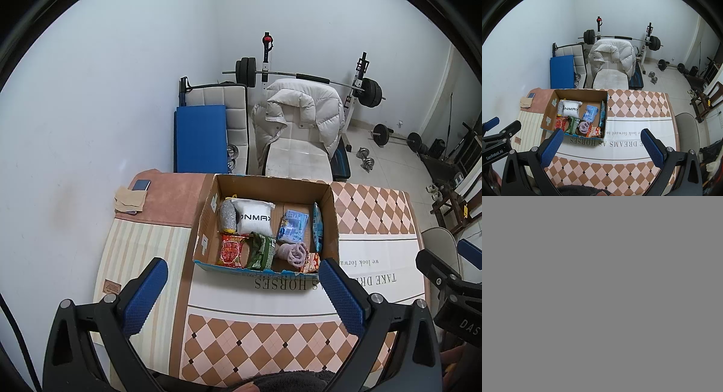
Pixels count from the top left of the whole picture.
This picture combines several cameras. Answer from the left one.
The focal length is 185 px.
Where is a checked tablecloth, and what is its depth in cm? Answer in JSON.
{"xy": [377, 208], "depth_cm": 56.4}
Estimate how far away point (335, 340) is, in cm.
35.5
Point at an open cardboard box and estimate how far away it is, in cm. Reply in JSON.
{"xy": [333, 217], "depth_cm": 44.6}
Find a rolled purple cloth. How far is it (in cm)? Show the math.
Position in the image: (292, 252)
Edges: (287, 262), (298, 242)
Size in the image = √((298 − 287)² + (262 − 242)²) = 23 px
Physical size ≈ 5.2 cm
Depth = focal length × physical size ÷ size in the image = 185 × 5.2 ÷ 23 = 41.8 cm
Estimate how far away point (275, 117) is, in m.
1.06
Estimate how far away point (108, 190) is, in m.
0.54
